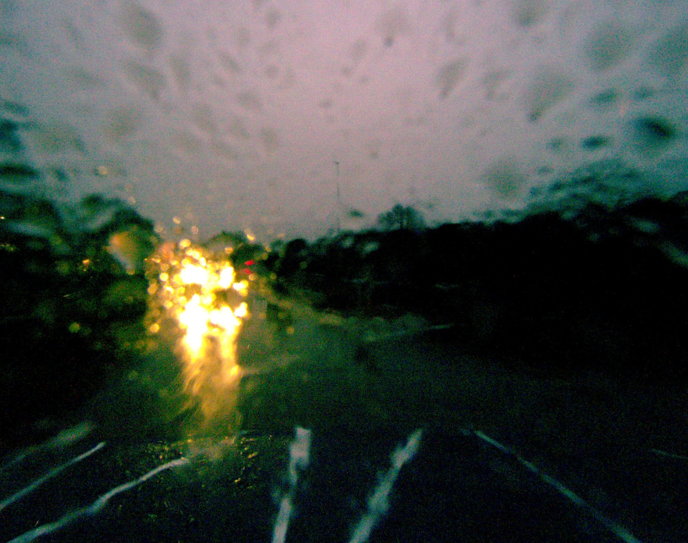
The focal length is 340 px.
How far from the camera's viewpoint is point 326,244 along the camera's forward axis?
29.2 metres

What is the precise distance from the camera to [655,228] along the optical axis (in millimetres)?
11671

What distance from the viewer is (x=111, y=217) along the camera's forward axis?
88.8 feet

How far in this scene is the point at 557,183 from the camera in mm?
39204

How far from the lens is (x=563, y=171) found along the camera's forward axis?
40.7m

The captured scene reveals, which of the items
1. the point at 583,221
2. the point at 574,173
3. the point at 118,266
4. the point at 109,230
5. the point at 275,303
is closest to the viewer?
the point at 275,303

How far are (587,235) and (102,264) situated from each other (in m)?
23.4

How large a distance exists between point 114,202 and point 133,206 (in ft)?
7.12

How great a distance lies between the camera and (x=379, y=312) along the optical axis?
9528 mm

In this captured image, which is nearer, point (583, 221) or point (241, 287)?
point (583, 221)

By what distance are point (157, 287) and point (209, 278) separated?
300 inches

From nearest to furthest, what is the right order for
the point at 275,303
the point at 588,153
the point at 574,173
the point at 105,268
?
1. the point at 275,303
2. the point at 105,268
3. the point at 588,153
4. the point at 574,173

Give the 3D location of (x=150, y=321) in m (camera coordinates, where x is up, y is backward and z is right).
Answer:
(-1.30, -8.24, -5.04)

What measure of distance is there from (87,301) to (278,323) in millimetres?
7268

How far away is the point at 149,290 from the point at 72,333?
43.7 ft

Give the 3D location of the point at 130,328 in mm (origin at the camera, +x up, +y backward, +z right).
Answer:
(-1273, -7061, -4801)

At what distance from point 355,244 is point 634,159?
31.2m

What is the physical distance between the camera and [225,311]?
13384mm

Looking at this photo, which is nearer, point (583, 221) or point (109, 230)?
point (583, 221)

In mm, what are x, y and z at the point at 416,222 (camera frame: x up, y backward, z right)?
(10619, -76137, 14842)

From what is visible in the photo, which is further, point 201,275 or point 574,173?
point 574,173

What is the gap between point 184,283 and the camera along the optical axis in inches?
581

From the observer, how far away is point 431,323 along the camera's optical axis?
8.75 metres
